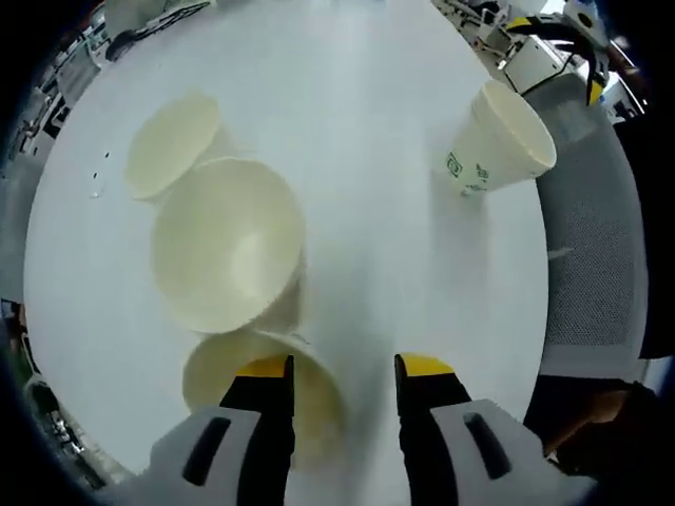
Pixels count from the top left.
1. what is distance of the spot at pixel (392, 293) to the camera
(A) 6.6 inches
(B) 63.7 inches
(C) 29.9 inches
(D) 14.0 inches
A
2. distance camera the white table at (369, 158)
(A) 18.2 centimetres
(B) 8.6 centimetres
A
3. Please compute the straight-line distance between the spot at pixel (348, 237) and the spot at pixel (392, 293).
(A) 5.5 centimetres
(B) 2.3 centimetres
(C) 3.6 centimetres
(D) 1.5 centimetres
A
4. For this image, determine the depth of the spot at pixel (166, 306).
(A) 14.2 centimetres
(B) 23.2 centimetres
A
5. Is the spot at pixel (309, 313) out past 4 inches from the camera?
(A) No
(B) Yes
B
